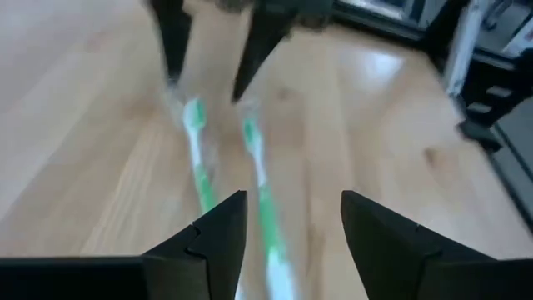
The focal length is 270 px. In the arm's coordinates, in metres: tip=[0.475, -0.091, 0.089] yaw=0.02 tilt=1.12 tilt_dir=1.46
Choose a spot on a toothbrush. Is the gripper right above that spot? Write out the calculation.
Toothbrush: at (280, 273)
Where the gripper would land: (247, 273)
Gap right in the image ≈ 0.021 m
Gap up in the image ≈ 0.001 m
Image right, in the arm's axes = (cos(yaw), sin(yaw)) = (cos(0.02), sin(0.02)) = (1.000, 0.020)
Image up, in the arm's axes = (-sin(yaw), cos(yaw)) = (-0.020, 1.000)
Move = gap right × image right + gap up × image up = 0.021 × (1.000, 0.020) + 0.001 × (-0.020, 1.000) = (0.021, 0.001) m
Target = tip + move = (0.475, -0.091) + (0.021, 0.001) = (0.496, -0.090) m
Length of the move = √(0.021² + 0.001²) = 0.021 m
Lined up (within 0.02 m)? 0.021 ≥ 0.02, so no
